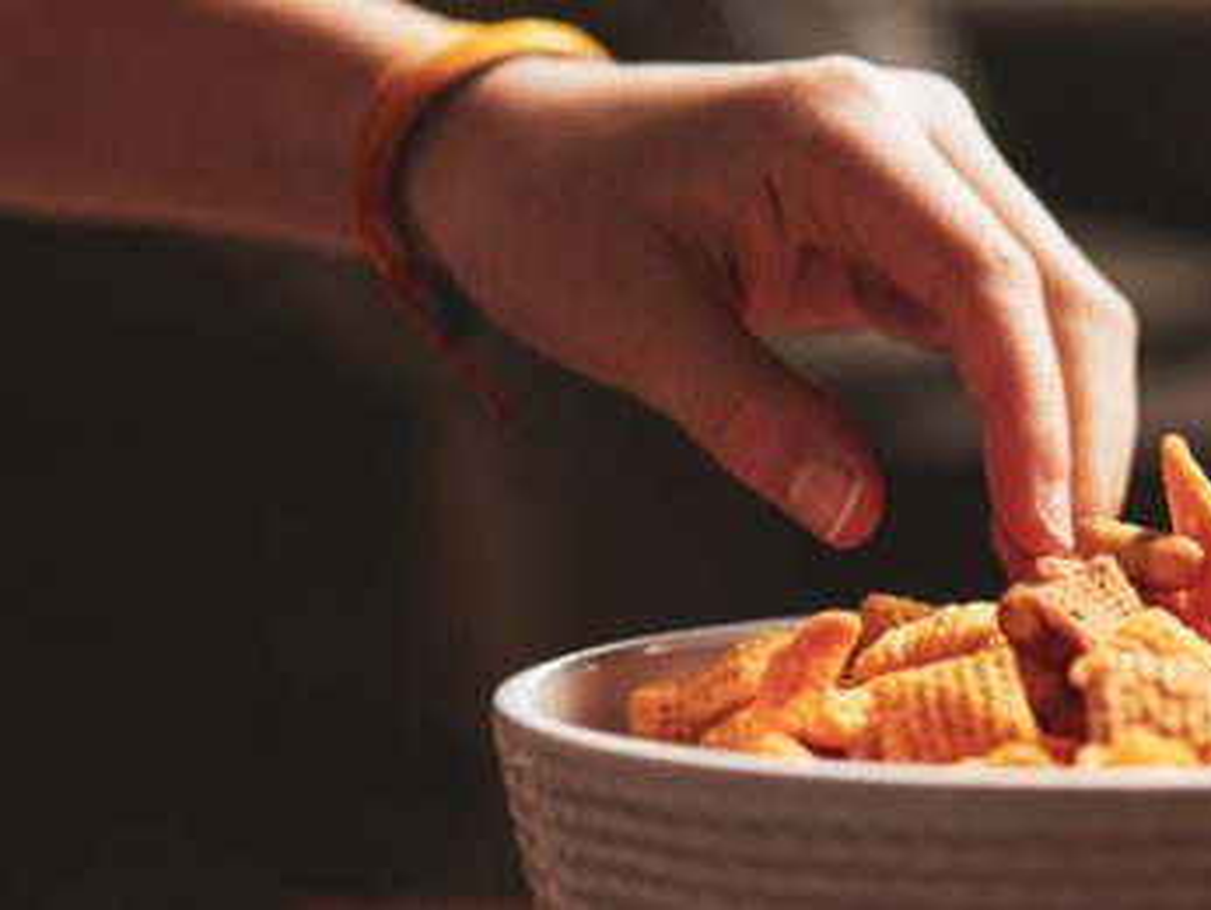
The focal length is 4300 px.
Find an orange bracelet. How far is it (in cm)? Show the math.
Position in the image: (393, 152)
Endpoints: (407, 323), (463, 26)
Span in pixels = sqrt((463 - 407)**2 + (323 - 26)**2) = 302 px
Real span ~ 5.1 cm
Depth = focal length * real span / span in pixels = 4300 * 5.1 / 302 = 72.6 cm
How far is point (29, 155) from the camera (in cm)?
80.6
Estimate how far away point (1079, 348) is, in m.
0.675
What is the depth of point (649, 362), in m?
0.676
